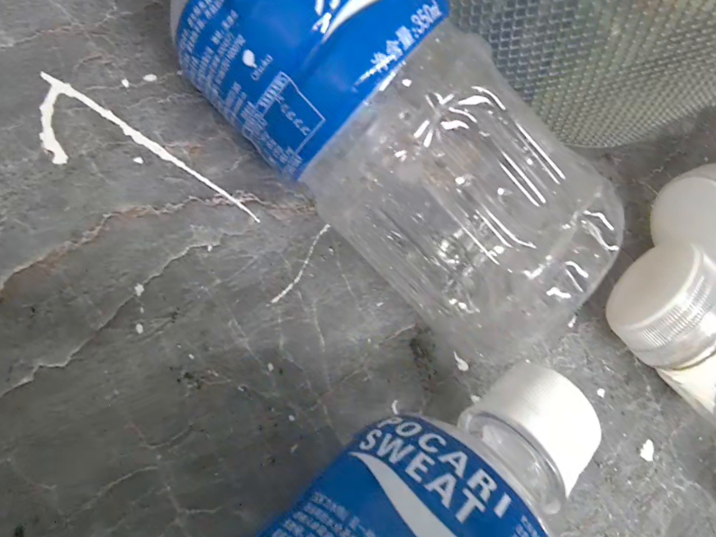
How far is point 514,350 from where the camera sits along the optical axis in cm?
15.8

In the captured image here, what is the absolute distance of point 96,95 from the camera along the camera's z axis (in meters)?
0.173

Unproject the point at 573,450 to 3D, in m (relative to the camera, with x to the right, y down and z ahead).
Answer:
(0.055, 0.043, 0.156)

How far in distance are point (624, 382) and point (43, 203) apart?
205mm

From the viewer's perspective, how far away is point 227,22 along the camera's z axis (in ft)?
0.465

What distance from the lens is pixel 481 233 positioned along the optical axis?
149 mm

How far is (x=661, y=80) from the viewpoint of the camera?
0.185m

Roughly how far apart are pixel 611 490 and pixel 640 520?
1.6 centimetres

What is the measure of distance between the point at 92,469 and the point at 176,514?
23 millimetres

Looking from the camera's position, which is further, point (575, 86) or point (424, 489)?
point (575, 86)

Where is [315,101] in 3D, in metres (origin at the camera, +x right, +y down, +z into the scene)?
(-0.010, -0.038, 0.143)

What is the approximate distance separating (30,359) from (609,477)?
0.188 metres

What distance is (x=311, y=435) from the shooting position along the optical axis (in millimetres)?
176

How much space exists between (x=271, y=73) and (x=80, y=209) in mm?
65

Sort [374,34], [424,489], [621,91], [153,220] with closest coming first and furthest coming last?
[424,489] < [374,34] < [153,220] < [621,91]

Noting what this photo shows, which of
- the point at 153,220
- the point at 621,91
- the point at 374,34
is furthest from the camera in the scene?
the point at 621,91

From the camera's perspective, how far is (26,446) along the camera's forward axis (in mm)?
147

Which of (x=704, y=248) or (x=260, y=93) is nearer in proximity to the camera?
(x=260, y=93)

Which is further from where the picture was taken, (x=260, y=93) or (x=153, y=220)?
(x=153, y=220)

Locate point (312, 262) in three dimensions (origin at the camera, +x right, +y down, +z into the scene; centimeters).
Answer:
(-1.4, -0.2, 18.8)

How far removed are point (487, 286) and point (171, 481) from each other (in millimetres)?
93

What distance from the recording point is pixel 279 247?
18.5cm

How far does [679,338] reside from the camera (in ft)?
0.647
